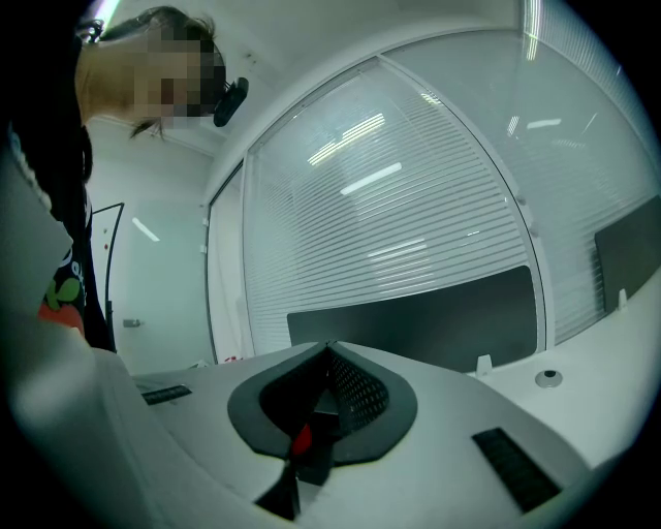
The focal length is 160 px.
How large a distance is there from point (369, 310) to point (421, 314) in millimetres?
137

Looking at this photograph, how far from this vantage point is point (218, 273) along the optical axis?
1176 mm

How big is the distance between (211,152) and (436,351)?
8.808ft

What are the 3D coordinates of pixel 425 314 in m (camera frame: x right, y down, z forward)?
(0.225, 0.124, 0.335)

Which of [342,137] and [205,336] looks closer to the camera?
[342,137]

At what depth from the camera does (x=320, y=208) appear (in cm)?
57.4

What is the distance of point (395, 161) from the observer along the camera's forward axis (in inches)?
17.02

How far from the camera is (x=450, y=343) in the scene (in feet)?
0.965

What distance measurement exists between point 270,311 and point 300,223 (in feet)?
1.381

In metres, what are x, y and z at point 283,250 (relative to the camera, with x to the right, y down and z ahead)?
(-0.210, -0.055, 0.662)

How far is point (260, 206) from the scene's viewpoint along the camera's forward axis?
803mm

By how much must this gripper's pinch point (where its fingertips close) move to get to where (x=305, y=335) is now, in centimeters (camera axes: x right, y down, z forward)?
(-8.8, 20.6, 41.9)

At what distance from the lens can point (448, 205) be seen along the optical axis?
0.348 m

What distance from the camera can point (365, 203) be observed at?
483 millimetres

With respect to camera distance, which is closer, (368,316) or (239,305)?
(368,316)

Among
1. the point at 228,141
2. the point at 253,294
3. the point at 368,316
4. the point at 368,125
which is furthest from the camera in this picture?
the point at 228,141

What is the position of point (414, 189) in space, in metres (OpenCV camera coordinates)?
(0.242, -0.215, 0.400)

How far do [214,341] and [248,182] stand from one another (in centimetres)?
140.0

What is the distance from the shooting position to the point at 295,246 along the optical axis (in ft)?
2.048

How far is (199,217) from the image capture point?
1.281 metres

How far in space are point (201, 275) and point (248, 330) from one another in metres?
0.918

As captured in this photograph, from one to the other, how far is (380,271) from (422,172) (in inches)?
12.84

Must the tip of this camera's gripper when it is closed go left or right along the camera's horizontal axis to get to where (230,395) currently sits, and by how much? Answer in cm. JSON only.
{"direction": "left", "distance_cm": 3.4}

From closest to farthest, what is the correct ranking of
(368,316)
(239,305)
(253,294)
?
1. (368,316)
2. (253,294)
3. (239,305)

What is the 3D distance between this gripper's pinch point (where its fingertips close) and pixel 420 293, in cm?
32.7

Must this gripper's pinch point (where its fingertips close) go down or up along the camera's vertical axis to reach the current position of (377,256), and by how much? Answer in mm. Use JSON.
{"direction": "up", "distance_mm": 72}

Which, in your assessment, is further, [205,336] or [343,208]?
[205,336]
